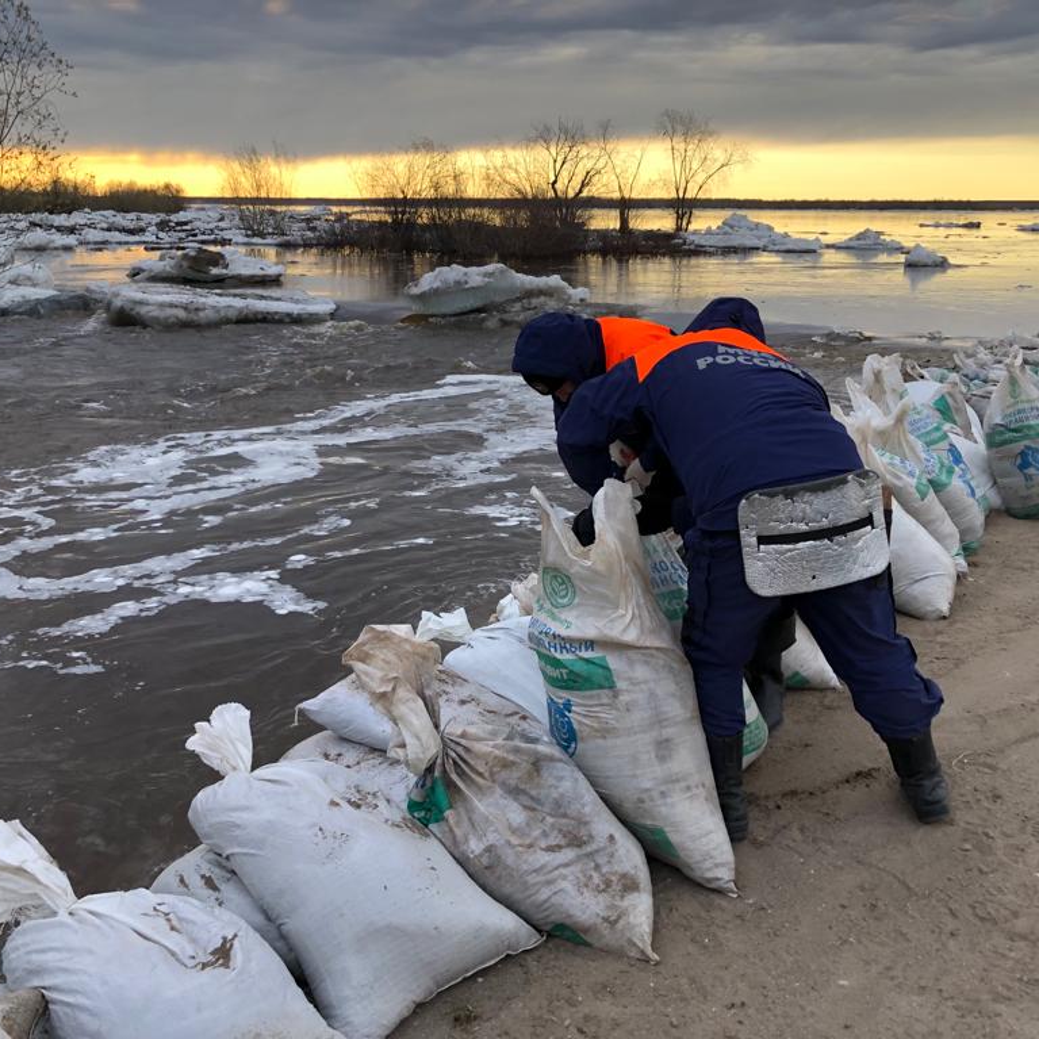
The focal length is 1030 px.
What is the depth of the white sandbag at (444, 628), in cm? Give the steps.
Opposite edges: (415, 631), (471, 626)
Actual size ≈ 17.1 cm
Size in the image = sqrt((471 - 415)^2 + (631 - 626)^2) = 56 px
Distance from the camera = focal length * actual size / size in the image = 1030 * 17.1 / 56 = 314.5 cm
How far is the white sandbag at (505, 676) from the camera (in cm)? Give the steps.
Opposite edges: (445, 656), (549, 729)
Actual size ≈ 32.4 cm
Size in the image = sqrt((549 - 445)^2 + (729 - 656)^2) = 127 px
Distance from the camera = focal length * actual size / size in the image = 1030 * 32.4 / 127 = 262.8 cm
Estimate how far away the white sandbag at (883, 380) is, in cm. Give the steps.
Opposite edges: (884, 356), (884, 413)
Actual size ≈ 25.1 cm
Size in the image = 413 - 356 = 57 px
Distance from the camera = focal length * actual size / size in the image = 1030 * 25.1 / 57 = 453.6 cm
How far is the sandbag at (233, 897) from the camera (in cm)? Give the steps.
Opposite edges: (152, 882), (301, 970)
Actual size ≈ 33.8 cm
Size in the image = sqrt((301 - 152)^2 + (970 - 882)^2) = 173 px
Distance from the camera = focal length * actual size / size in the image = 1030 * 33.8 / 173 = 201.2 cm
